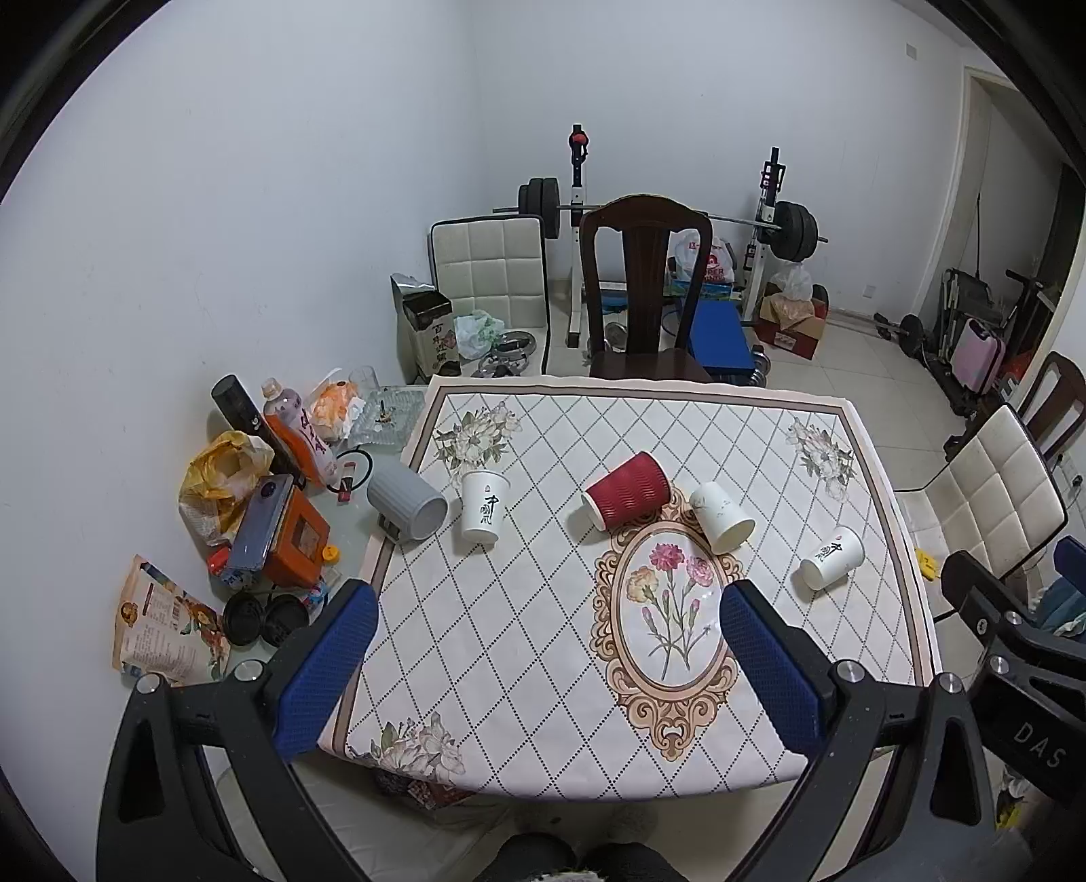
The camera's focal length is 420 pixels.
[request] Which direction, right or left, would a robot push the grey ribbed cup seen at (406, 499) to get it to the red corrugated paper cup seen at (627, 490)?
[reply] right
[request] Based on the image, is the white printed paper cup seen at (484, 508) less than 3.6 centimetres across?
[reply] no
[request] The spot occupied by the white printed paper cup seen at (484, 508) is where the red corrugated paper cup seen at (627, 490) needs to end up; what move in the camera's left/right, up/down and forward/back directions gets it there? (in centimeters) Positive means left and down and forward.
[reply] [19.6, 2.5, 1.0]
